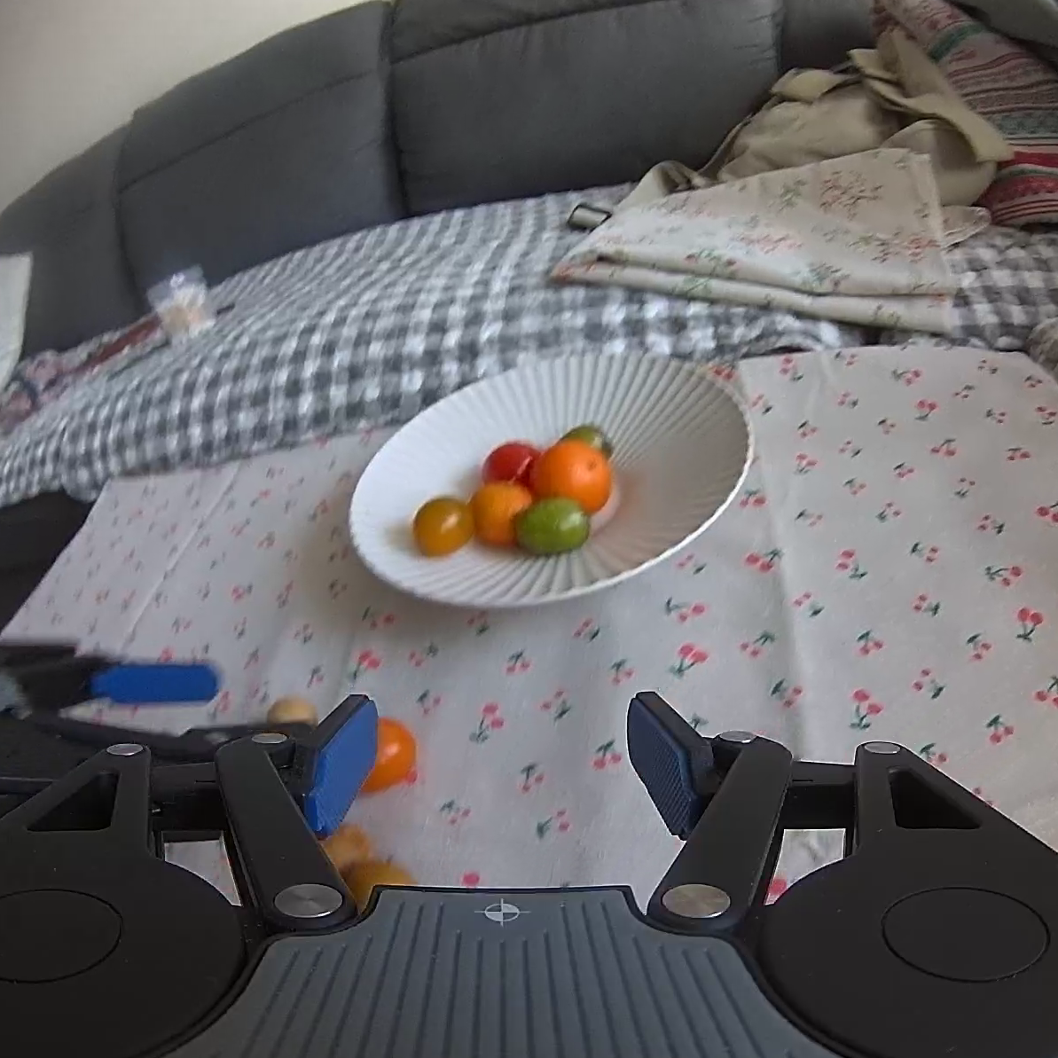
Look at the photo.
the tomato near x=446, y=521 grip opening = 1.2in.
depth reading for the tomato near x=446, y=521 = 12.6in.
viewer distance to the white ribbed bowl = 14.0in.
